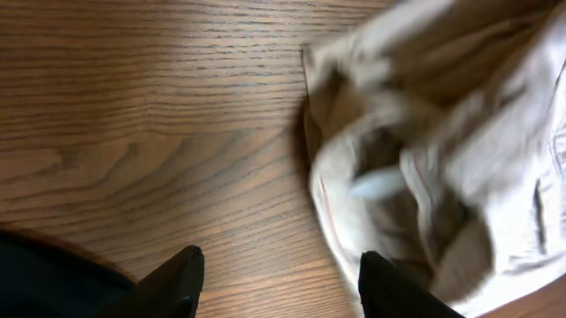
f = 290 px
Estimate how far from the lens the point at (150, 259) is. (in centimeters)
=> Roughly 19.9 cm.
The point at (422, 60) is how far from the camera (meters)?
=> That's 0.199 m.
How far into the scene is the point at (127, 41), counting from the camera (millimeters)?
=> About 152 mm from the camera.
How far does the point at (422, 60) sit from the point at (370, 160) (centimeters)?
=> About 7.8 cm.
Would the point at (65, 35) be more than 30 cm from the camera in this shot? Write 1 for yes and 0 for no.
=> 0
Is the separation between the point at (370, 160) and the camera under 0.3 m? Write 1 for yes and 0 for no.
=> 1
